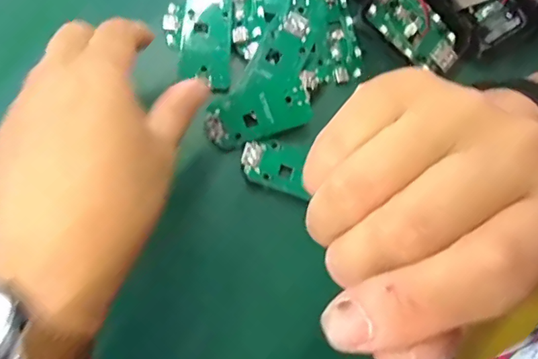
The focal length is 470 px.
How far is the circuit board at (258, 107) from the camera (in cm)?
28.1
